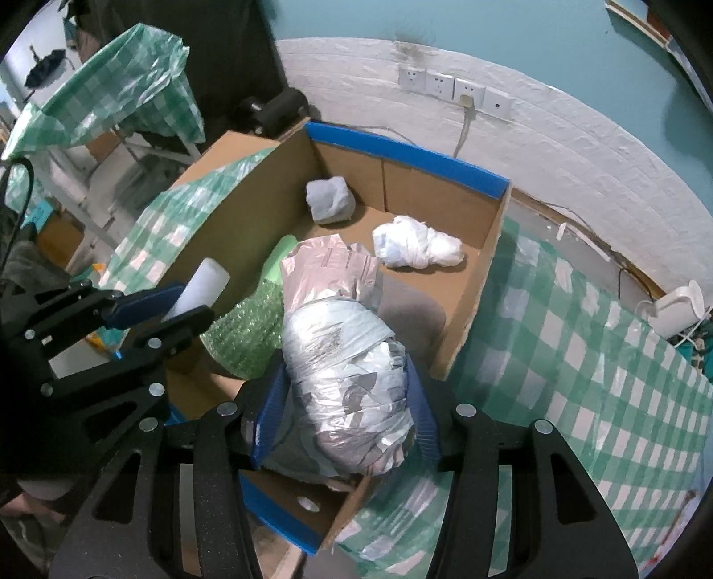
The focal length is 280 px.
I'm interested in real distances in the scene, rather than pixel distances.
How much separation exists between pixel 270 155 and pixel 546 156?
73.5 centimetres

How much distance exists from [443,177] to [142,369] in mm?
262

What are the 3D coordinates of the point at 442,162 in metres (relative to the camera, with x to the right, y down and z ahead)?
(0.086, -0.110, 0.213)

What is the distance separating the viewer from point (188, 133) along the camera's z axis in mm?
538

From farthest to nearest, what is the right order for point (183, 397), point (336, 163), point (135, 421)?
1. point (336, 163)
2. point (183, 397)
3. point (135, 421)

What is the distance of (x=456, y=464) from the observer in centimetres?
6.2

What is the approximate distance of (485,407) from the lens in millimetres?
206

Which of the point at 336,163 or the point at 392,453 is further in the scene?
the point at 336,163

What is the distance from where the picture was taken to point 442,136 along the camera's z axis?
736 mm

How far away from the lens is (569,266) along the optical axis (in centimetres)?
24.0

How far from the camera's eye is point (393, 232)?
0.848 feet

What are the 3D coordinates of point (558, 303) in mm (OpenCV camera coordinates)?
(234, 16, 235)

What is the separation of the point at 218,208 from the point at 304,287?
164mm

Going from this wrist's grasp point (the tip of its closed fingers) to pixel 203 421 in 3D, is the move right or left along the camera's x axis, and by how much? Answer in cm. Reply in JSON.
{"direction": "left", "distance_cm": 4.3}

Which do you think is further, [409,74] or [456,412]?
[409,74]

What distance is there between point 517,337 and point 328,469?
21.7 centimetres

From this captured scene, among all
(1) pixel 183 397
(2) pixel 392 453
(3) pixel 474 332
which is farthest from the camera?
(3) pixel 474 332

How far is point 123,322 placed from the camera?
11.6 cm

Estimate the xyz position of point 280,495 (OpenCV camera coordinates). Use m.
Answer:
(-0.045, 0.147, 0.151)

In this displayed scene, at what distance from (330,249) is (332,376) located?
0.061m

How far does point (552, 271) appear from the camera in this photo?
0.802 feet

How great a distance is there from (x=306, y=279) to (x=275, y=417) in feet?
0.196

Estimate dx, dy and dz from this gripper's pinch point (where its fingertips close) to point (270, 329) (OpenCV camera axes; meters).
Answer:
(-0.069, 0.001, 0.115)

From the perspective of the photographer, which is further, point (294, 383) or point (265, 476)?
point (265, 476)

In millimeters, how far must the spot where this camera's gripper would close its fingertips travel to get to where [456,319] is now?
120

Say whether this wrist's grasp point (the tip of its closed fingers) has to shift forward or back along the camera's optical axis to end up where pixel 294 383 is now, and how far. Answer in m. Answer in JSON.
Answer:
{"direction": "back", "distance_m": 0.026}

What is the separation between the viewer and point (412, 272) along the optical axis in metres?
0.286
